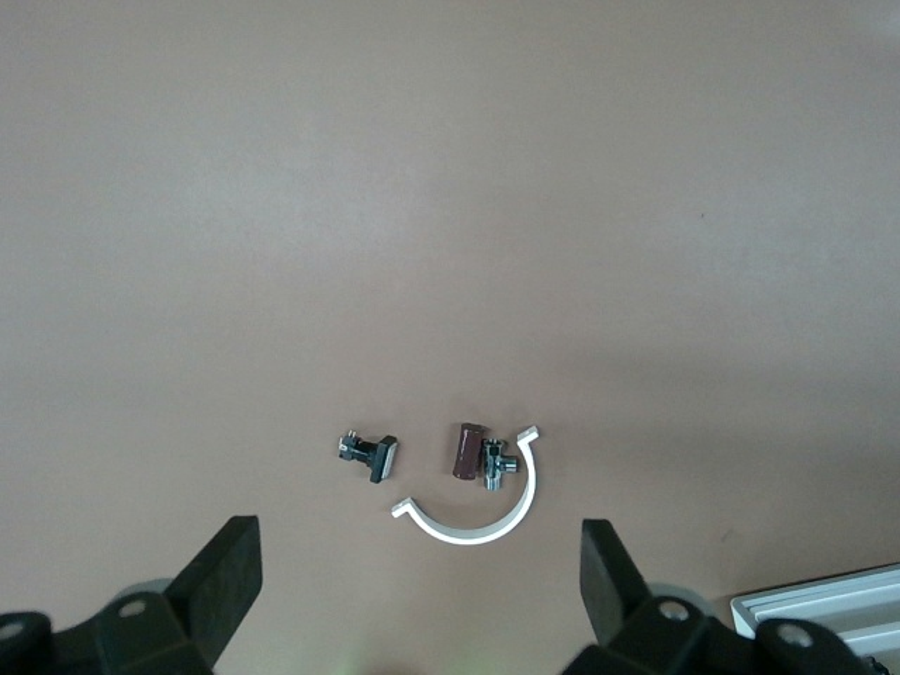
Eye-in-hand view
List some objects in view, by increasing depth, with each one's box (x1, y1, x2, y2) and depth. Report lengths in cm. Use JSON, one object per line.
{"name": "black metal connector", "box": [339, 430, 398, 484], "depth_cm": 63.4}
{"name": "black metal connector", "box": [482, 439, 519, 491], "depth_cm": 63.7}
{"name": "white plastic tray", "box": [731, 564, 900, 671], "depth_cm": 64.2}
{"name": "white curved plastic handle", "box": [391, 426, 539, 546], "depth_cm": 65.3}

